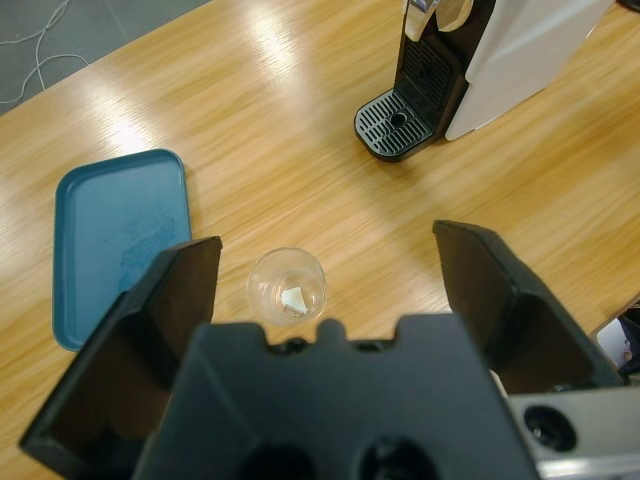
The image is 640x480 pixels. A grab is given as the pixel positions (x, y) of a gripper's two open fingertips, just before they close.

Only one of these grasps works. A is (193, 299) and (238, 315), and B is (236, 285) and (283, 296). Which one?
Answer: B

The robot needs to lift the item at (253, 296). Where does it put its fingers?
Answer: [[260, 323], [320, 254]]

